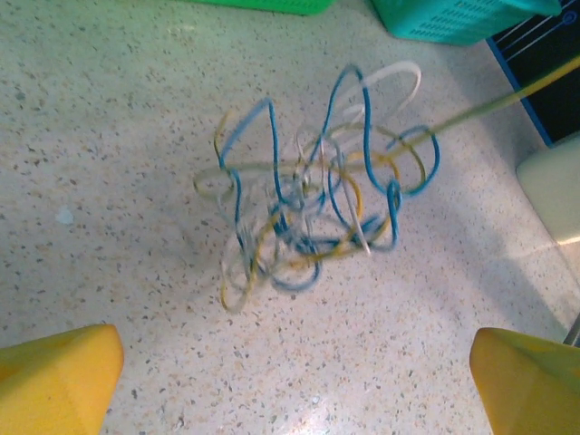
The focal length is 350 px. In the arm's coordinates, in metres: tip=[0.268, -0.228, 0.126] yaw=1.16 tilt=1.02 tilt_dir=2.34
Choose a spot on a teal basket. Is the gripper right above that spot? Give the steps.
Teal basket: pixel (449, 22)
Where the gripper would land: (180, 362)
Error right in the picture: about 0.234 m
Error up in the picture: about 0.361 m
Picture right, in the arm's axes = (cos(yaw), sin(yaw)) = (cos(1.16), sin(1.16)) = (0.399, 0.917)
Picture up, in the arm's axes = (-sin(yaw), cos(yaw)) = (-0.917, 0.399)
Move = error right * picture right + error up * picture up = 0.234 * (0.399, 0.917) + 0.361 * (-0.917, 0.399) = (-0.238, 0.359) m
Goal = tip + move = (0.268, -0.228) + (-0.238, 0.359) = (0.030, 0.131) m
Distance to move = sqrt((-0.238)^2 + 0.359^2) = 0.431 m
Lined up (within 0.02 m)? 0.431 >= 0.02, so no
